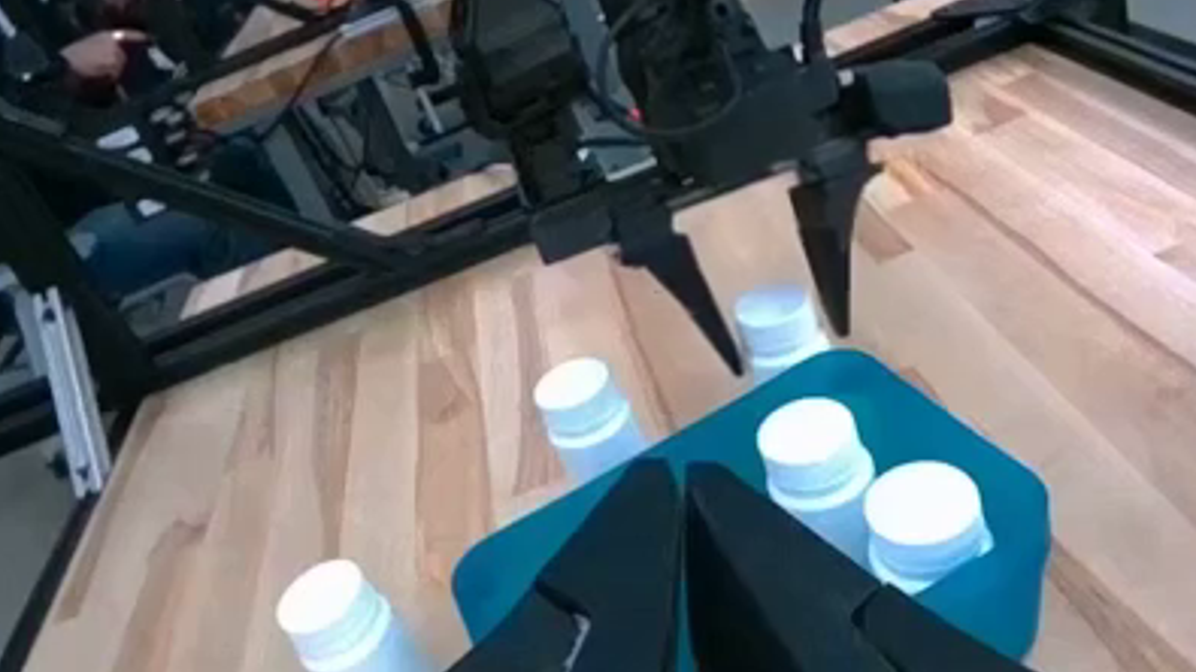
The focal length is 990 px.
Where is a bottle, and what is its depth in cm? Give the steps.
Location: (370, 667)
Edge pixels: (308, 671), (392, 611)
Apparent span = √((392 - 308)² + (671 - 611)²) = 103 px
Real span ≈ 3.8 cm
Distance = focal length · real span / apparent span = 990 · 3.8 / 103 = 36.5 cm
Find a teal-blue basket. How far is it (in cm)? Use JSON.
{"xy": [982, 597], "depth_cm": 30.3}
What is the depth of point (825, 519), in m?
0.358
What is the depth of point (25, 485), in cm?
260.2
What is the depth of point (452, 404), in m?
0.600
